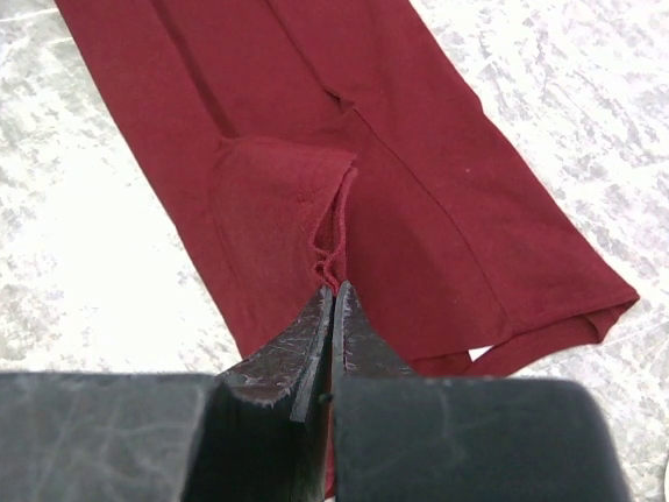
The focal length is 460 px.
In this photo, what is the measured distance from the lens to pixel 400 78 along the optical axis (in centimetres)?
38.2

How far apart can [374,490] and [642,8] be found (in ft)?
1.809

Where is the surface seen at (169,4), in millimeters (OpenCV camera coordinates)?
(-142, -213, 391)

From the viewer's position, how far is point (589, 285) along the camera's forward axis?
34.9cm

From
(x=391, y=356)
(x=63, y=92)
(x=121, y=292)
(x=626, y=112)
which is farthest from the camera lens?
(x=626, y=112)

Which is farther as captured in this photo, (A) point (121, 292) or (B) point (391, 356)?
(A) point (121, 292)

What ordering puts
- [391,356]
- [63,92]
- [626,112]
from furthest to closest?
[626,112] → [63,92] → [391,356]

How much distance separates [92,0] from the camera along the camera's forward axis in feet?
1.272

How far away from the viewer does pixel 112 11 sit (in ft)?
1.269

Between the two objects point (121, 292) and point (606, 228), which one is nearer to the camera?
point (121, 292)

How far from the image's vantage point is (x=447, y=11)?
0.409m

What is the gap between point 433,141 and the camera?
37.7 cm

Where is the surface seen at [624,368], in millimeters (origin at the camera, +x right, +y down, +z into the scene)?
(234, 95, 359)

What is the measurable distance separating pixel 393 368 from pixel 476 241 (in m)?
0.302

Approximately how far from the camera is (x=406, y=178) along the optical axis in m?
0.371

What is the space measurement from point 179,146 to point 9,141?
0.132 meters

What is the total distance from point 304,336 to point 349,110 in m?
0.308

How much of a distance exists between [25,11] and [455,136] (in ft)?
1.237

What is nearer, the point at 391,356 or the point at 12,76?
the point at 391,356

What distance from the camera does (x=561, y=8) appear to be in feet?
1.367

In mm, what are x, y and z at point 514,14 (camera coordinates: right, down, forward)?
(168, -221, 412)

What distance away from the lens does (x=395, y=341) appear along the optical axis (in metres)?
0.350

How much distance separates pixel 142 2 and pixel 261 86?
128 mm
